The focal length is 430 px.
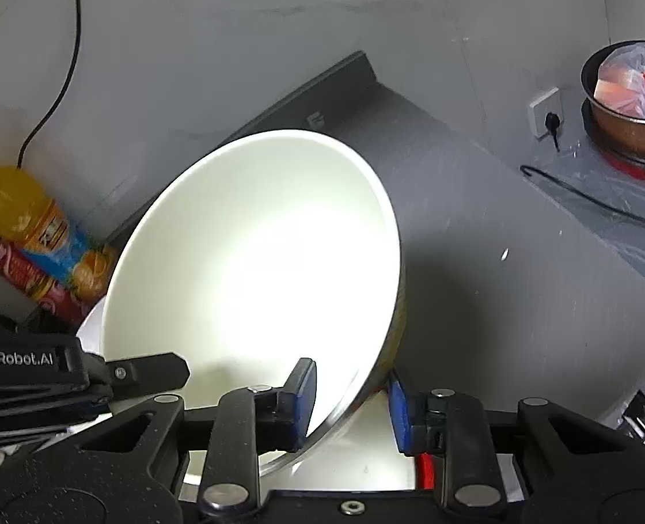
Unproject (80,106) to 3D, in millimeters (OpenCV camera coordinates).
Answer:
(-304, -192, 450)

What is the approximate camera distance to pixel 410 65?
0.587 metres

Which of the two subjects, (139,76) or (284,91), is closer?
(139,76)

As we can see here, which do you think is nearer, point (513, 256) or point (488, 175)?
point (513, 256)

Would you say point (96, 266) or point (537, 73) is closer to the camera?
point (96, 266)

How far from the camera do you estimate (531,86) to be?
0.690 m

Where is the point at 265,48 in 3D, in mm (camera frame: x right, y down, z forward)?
(-77, -273, 499)

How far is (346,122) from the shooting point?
537 millimetres

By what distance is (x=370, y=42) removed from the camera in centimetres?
54.3

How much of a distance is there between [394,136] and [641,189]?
1.379ft

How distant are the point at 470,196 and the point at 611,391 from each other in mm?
214

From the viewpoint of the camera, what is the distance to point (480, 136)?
28.55 inches

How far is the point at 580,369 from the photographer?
0.246 m

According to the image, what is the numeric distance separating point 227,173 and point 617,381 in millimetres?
268

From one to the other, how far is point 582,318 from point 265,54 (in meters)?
0.468

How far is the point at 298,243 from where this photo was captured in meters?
0.200

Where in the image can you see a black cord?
[599,204]

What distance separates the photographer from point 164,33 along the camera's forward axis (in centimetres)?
43.9
